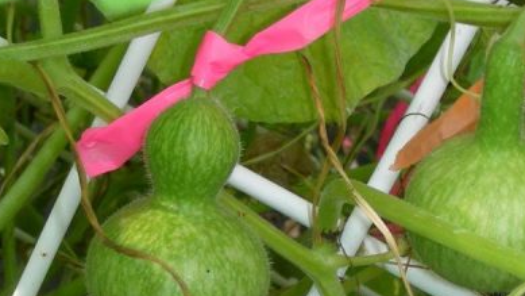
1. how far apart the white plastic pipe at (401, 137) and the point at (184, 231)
roughly 11.7 cm
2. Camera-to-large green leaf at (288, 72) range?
roughly 91.2 cm
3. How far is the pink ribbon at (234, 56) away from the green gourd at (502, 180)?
roughly 12.5 cm
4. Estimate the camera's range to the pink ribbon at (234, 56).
roughly 80.9 cm
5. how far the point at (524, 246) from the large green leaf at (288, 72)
roughly 17.9 cm
